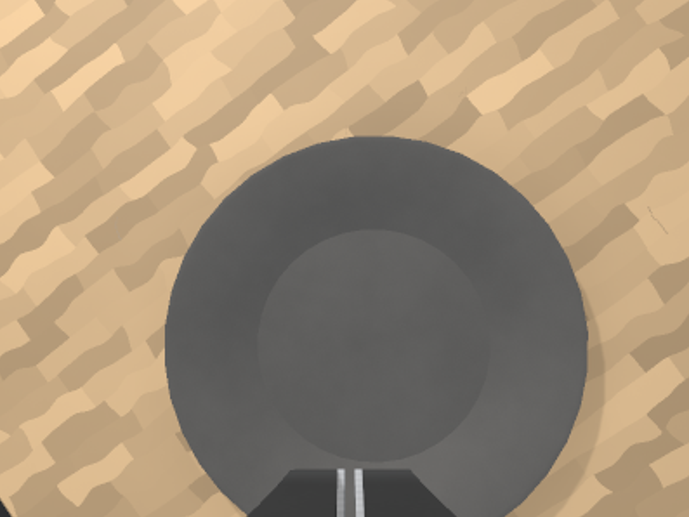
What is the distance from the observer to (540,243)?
1.365 feet

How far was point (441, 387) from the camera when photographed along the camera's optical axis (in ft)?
1.415

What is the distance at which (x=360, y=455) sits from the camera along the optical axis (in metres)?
0.433

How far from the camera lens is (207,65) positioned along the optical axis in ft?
1.507

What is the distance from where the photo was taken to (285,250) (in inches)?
17.38

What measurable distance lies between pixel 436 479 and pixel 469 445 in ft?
0.081

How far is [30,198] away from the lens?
0.464 metres

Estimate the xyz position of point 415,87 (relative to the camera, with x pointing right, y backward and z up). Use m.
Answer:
(0.038, -0.448, 0.091)

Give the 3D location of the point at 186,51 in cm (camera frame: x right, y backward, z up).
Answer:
(-8.7, -46.1, 11.4)

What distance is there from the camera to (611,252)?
43.2cm

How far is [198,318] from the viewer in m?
0.433
